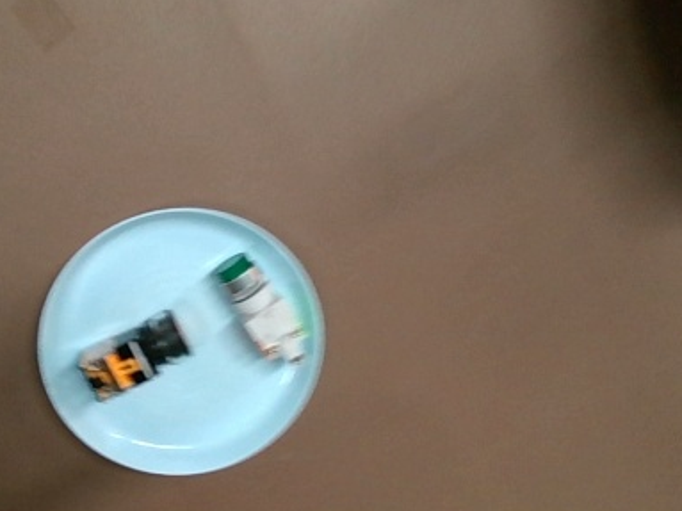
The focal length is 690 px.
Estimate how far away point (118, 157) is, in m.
0.429
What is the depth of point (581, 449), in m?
0.559
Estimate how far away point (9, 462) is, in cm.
47.4
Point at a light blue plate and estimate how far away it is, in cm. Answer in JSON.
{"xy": [219, 403], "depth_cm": 48.7}
